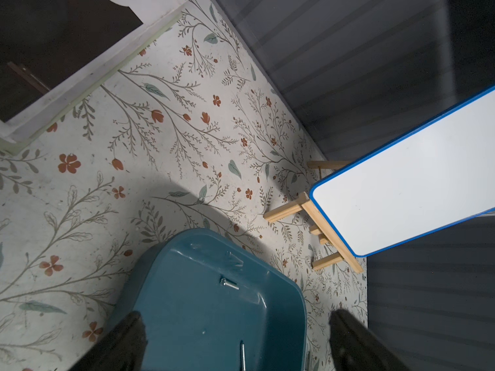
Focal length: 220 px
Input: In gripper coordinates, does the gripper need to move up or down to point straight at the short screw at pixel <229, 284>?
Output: Down.
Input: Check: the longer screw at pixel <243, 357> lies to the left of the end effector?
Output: No.
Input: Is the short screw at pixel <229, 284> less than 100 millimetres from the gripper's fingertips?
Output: No.
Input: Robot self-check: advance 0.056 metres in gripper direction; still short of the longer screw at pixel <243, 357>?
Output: Yes.
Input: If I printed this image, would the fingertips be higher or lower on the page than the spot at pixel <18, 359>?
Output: Higher.
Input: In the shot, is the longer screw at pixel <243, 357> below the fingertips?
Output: Yes.
